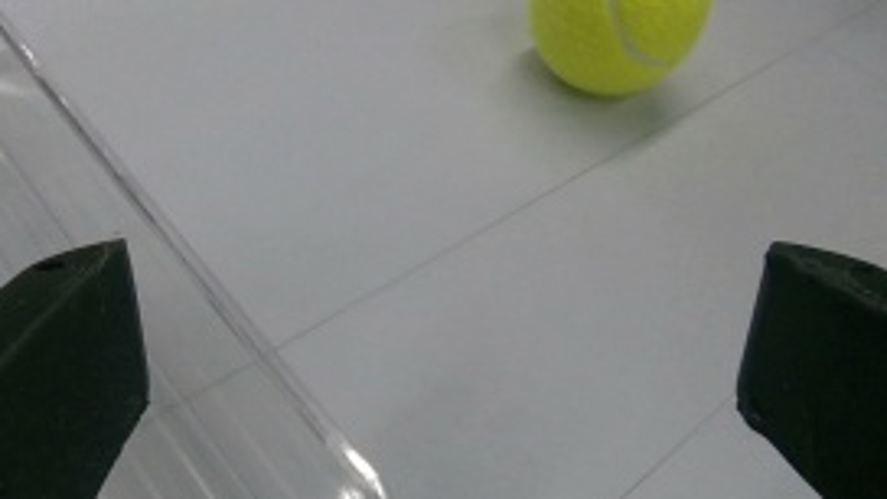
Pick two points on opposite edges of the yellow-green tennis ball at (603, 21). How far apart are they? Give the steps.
Physical size ≈ 6.0 cm
Edge pixels: (533, 21), (702, 21)
Size in the image = 702 − 533 = 169 px
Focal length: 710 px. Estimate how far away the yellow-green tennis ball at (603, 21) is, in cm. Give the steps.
Depth = focal length × physical size ÷ size in the image = 710 × 6.0 ÷ 169 = 25.2 cm
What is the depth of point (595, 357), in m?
0.213
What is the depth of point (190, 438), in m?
0.181
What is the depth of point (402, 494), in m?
0.180
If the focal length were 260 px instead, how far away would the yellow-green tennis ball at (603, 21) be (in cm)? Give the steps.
Depth = focal length × physical size ÷ size in the image = 260 × 6.0 ÷ 169 = 9.2 cm
